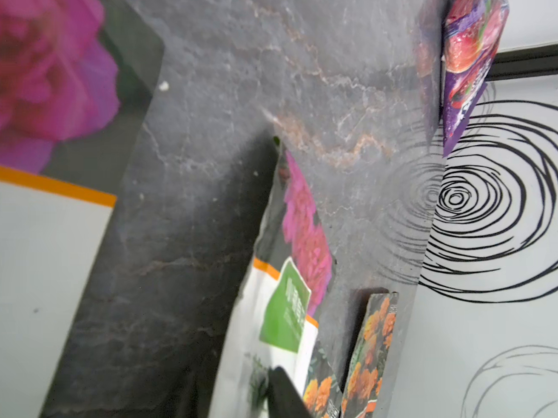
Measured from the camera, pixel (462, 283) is 49.4 cm away.
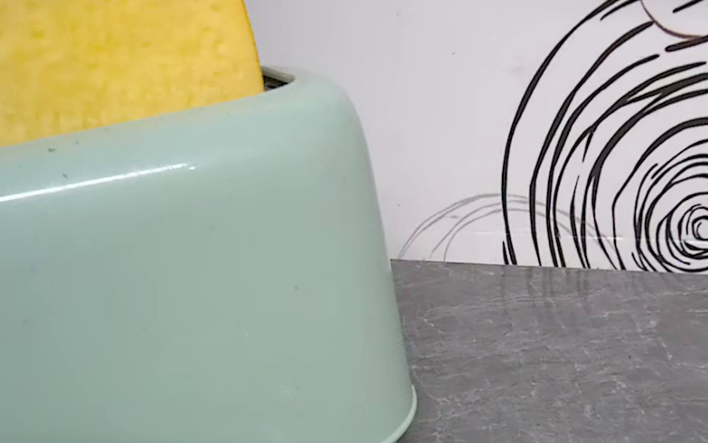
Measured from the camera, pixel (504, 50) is 47.2 cm away.
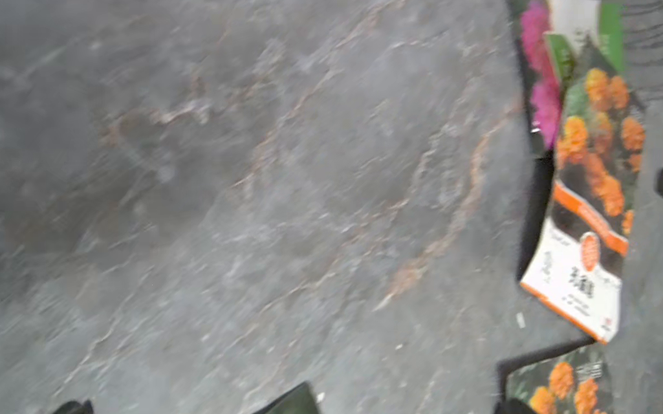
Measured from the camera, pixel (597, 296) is 31.5 cm away.
